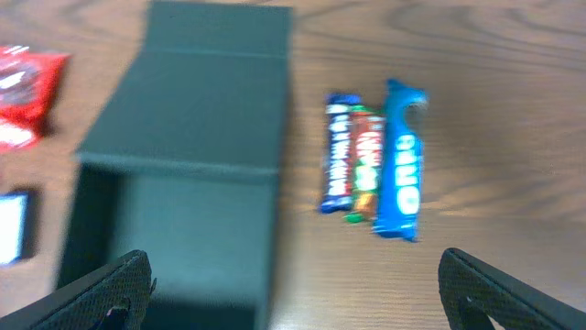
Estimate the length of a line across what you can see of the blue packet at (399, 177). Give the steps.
Physical span ≈ 18.2 cm
Endpoints: (394, 236), (409, 87)
Apparent span = √((409 - 394)² + (236 - 87)²) = 150 px
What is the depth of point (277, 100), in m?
0.326
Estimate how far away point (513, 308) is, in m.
0.063
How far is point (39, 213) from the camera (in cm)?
35.6
